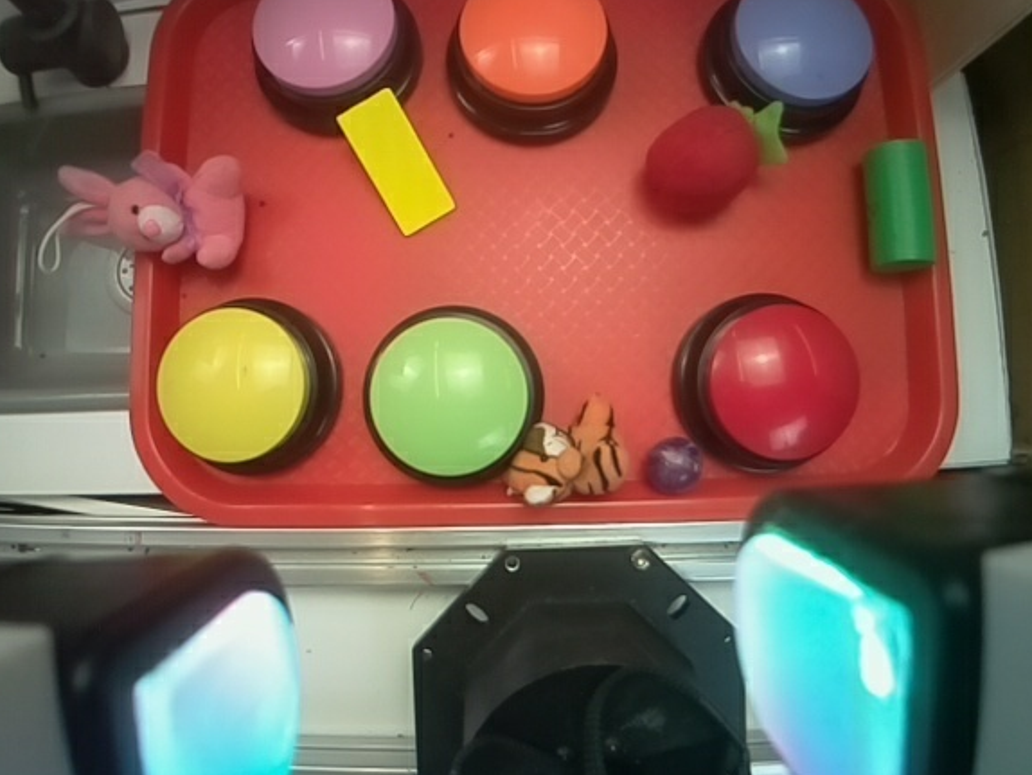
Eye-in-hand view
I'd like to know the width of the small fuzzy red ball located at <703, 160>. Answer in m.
0.057 meters
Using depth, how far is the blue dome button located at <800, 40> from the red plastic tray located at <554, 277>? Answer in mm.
167 millimeters
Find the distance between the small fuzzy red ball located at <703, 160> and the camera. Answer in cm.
27.0 centimeters
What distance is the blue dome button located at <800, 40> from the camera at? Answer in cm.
27.7 centimeters
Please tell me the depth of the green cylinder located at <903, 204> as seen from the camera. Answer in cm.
28.2 centimeters
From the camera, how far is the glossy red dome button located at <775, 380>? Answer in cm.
26.7 centimeters
